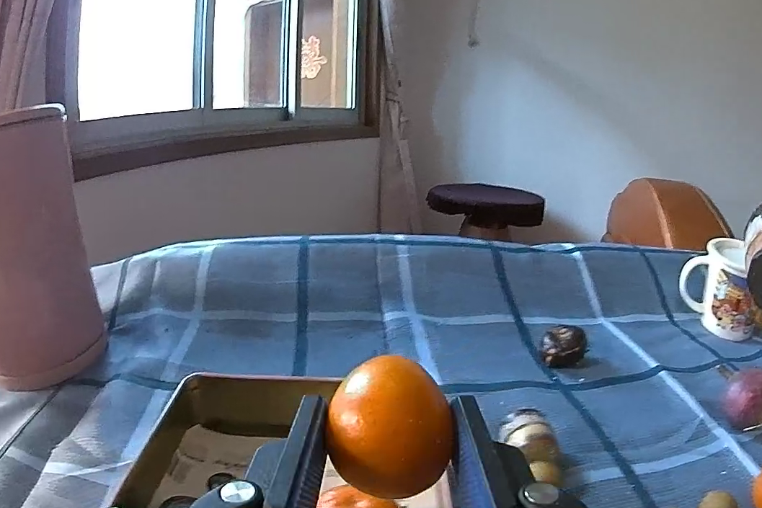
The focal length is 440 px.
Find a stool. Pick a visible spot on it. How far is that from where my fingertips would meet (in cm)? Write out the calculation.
Where the fingertips would meet: at (383, 409), depth ≈ 13.1 cm
Stool: at (489, 208), depth ≈ 208.4 cm
Forward = object depth − fingertip depth = 208.4 − 13.1 = 195.3 cm
Right of the fingertips ≈ 51.4 cm
Down from the fingertips ≈ -44.9 cm
Distance = √(forward² + right² + down²) = √(195.3² + 51.4² + (-44.9)²) = 206.9 cm
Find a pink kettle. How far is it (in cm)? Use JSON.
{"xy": [33, 318], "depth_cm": 27.9}
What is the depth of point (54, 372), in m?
0.295
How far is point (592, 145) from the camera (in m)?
2.242
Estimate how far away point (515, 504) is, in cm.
7.6
